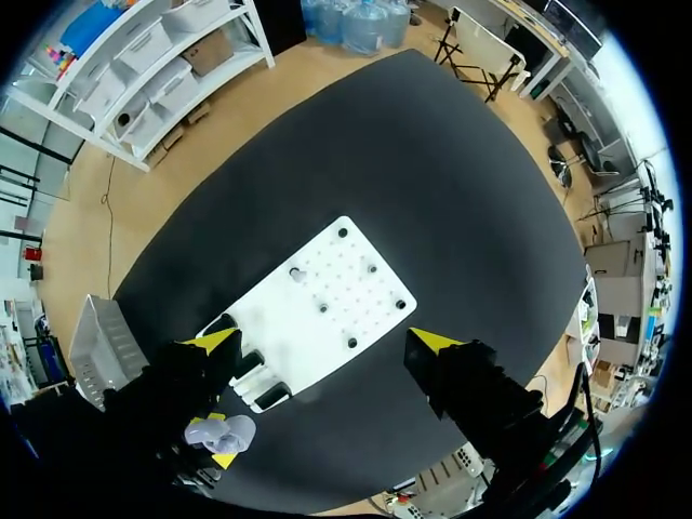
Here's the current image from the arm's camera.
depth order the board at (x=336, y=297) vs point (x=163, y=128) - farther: Point (x=163, y=128)
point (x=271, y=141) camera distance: 12.6 inches
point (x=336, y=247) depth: 11.7 inches
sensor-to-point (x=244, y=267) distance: 12.1 inches
